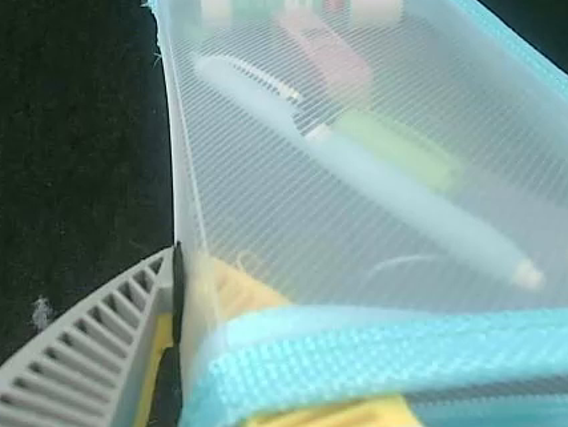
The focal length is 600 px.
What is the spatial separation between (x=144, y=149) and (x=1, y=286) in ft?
0.261

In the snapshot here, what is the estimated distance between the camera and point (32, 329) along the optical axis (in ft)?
0.778

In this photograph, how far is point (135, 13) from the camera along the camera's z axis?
265 mm

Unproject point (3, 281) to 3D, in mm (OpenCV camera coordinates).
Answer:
(-113, 27, 239)

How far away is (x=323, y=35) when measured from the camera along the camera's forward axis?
0.255m

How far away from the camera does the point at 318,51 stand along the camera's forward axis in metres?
0.249

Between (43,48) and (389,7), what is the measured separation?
0.153 m

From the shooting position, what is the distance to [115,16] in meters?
0.263

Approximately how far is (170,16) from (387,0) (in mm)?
96

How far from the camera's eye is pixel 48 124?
0.827 ft

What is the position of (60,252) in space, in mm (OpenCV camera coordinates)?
(-91, 16, 243)

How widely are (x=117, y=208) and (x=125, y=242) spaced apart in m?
0.015

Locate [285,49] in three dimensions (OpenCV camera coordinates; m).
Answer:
(0.001, -0.068, 0.248)

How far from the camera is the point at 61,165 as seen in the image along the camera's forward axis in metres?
0.249

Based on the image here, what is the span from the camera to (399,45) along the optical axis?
0.255 m

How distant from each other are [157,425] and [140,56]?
0.502ft

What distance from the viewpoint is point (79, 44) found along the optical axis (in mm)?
260
